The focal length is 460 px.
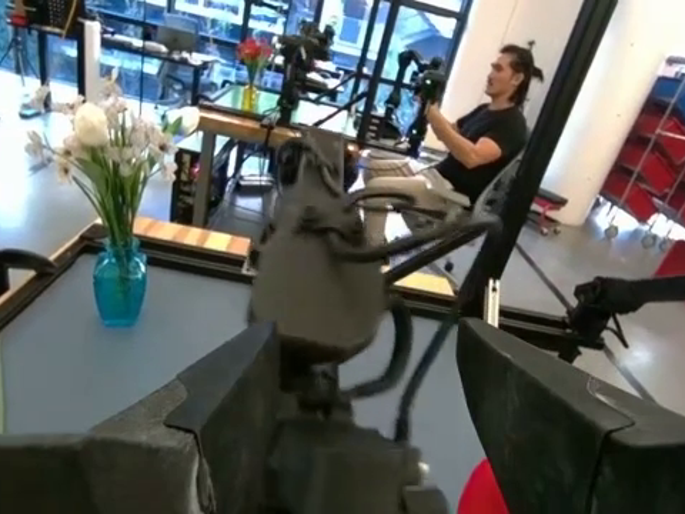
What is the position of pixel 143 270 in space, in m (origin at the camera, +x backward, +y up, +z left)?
(-0.643, -0.019, 0.282)

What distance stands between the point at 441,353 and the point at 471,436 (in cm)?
17.8

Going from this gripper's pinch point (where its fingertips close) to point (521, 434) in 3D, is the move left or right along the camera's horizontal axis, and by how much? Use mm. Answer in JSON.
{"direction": "right", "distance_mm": 25}

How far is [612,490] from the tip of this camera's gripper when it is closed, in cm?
5.9

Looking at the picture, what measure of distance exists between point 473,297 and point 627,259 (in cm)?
420.3

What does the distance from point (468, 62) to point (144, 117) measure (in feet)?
14.606

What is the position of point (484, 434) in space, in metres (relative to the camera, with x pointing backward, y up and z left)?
(-0.093, -0.036, -0.028)

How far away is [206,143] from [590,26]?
163.4 centimetres

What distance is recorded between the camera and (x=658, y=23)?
4.027m

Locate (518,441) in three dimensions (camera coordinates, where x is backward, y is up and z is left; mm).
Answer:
(-80, -32, -30)

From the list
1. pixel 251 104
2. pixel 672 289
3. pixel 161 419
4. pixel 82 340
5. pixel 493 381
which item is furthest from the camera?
pixel 251 104

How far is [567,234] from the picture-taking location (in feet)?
15.059

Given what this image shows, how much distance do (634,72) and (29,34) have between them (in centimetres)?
513.1

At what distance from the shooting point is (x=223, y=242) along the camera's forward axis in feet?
3.124

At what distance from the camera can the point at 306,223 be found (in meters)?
0.227

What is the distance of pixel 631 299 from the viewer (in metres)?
0.849

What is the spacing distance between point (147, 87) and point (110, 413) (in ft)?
12.266

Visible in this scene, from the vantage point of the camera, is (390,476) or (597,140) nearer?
(390,476)

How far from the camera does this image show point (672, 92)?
426.4 cm

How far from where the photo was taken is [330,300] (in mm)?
212

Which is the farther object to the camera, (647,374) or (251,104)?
(647,374)

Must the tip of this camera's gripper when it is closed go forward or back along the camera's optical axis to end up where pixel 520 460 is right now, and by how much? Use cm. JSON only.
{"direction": "back", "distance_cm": 2.9}

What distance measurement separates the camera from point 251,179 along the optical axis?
3.198 m

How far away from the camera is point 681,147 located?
14.166 feet

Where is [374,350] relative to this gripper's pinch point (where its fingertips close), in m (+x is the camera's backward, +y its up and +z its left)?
(-0.638, -0.131, -0.045)

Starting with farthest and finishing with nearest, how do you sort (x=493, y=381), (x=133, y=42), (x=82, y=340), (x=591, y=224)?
(x=591, y=224), (x=133, y=42), (x=82, y=340), (x=493, y=381)
